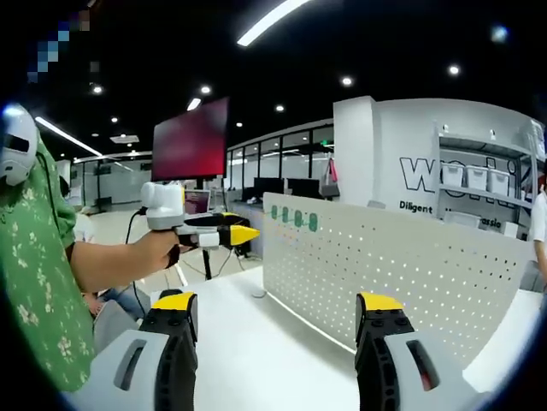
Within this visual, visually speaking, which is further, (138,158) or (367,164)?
(138,158)

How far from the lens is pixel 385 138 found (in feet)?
7.269

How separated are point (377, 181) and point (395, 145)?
24.92 inches

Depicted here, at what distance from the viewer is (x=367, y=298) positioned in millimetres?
93

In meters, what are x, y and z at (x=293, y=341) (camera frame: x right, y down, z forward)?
(0.047, 0.350, 0.399)

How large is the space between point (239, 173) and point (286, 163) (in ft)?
6.290

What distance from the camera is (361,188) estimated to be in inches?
94.67

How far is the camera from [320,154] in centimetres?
379.4

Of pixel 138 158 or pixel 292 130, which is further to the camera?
pixel 138 158

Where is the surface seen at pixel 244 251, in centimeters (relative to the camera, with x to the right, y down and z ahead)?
(-49.4, 62.1, 278.7)

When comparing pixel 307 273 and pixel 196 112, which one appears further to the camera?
pixel 196 112

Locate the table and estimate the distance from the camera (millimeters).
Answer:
(256, 351), 359 millimeters

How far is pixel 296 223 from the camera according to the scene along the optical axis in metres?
0.474

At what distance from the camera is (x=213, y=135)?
0.674 m

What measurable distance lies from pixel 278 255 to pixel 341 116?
2765mm

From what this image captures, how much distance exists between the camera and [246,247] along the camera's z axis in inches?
109.95

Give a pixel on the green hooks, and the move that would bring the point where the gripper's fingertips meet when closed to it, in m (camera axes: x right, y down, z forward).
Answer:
[297,218], offset (0.043, -0.038, 0.342)

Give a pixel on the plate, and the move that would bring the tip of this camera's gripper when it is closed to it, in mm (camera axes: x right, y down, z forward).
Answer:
(393,270), offset (205, 52, 143)

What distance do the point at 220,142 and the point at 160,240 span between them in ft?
1.755

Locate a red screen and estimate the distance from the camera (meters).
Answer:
[192,141], 0.725 meters

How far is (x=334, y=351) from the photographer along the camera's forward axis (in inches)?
13.70
